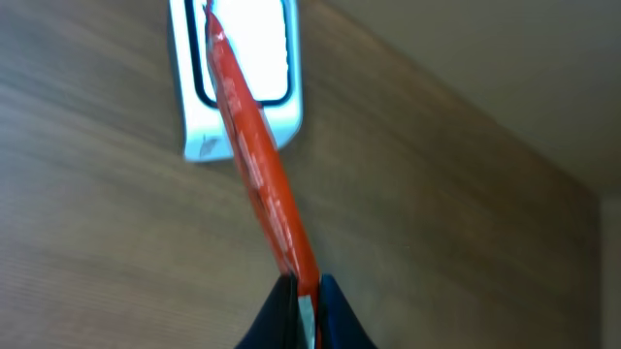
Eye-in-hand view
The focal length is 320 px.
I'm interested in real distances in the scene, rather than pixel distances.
From the point at [133, 316] to the point at [20, 229] it is 9.4cm.
Comparing how far the point at [532, 292] and the point at [20, 229] are from the camera, the nearer is the point at [20, 229].
Given the point at [256, 269] and the point at [326, 135], the farther one from the lens is the point at [326, 135].
The direct distance between the point at [256, 269] and the point at [210, 240] works out to 4.7cm.
